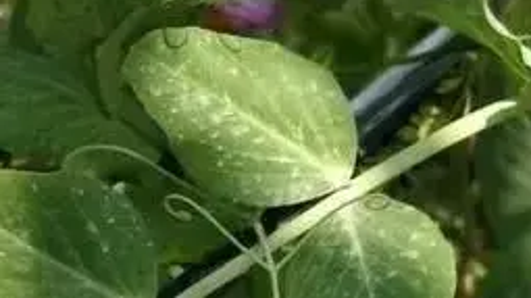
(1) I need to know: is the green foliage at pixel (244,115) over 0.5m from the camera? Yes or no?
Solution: Yes
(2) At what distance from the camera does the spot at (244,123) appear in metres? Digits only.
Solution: 0.731
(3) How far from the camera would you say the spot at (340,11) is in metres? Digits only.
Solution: 0.895
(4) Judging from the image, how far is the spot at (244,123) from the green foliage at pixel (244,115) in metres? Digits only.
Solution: 0.002
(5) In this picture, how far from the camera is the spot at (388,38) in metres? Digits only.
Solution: 0.899
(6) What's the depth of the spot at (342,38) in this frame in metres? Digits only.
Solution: 0.907
